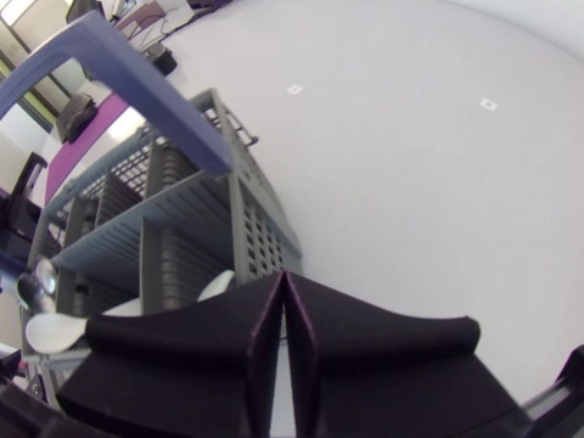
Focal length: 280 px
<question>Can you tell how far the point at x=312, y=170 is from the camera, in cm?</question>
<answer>It's about 25.5cm away.</answer>
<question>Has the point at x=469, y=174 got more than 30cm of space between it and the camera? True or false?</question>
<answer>false</answer>
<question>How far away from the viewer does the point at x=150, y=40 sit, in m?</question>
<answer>The point at x=150, y=40 sits about 0.792m away.</answer>
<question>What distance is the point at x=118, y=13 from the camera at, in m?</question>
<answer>Depth: 0.754m.</answer>
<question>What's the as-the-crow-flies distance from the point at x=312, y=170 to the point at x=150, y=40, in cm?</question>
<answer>About 99.9cm, straight-line.</answer>
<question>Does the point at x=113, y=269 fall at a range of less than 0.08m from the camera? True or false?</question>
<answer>false</answer>
